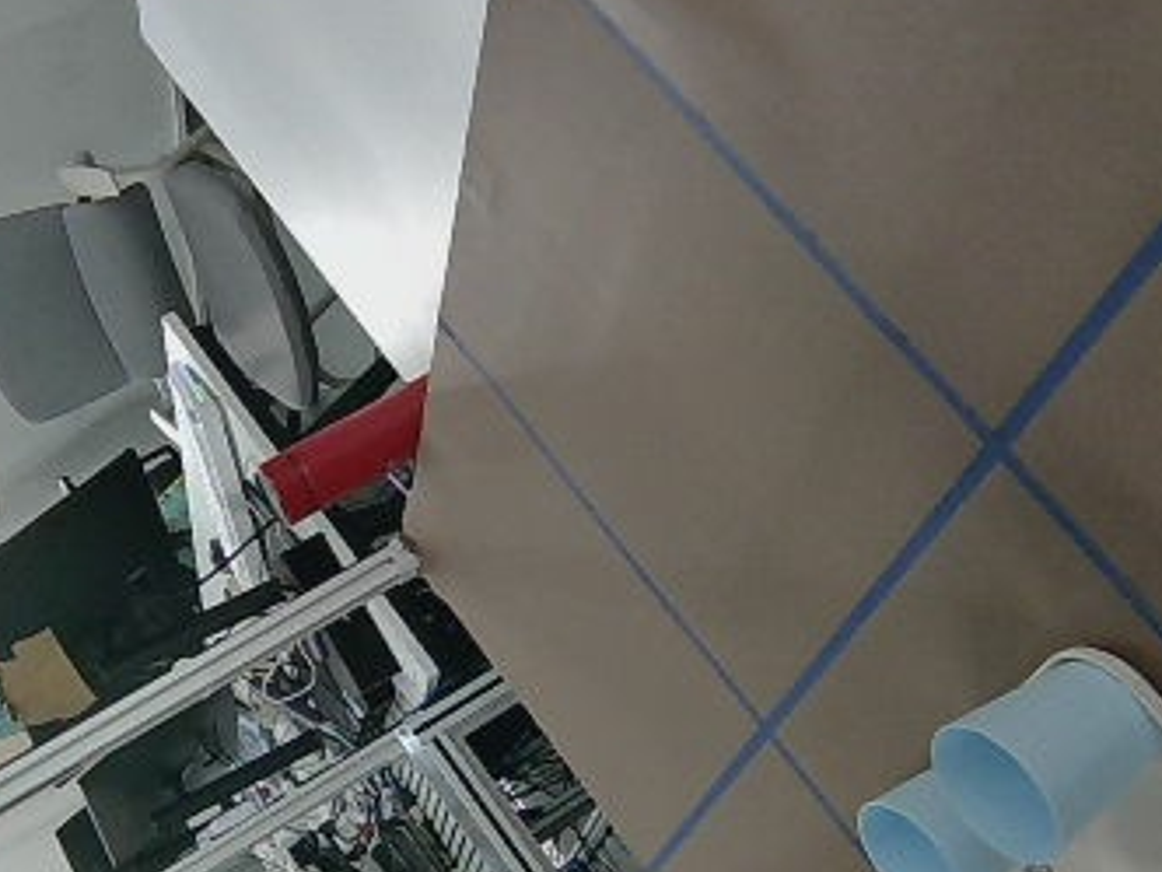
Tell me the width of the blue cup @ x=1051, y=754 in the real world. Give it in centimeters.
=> 6.5
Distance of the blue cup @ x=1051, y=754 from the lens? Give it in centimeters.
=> 72.8
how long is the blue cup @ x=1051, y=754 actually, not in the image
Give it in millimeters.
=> 95
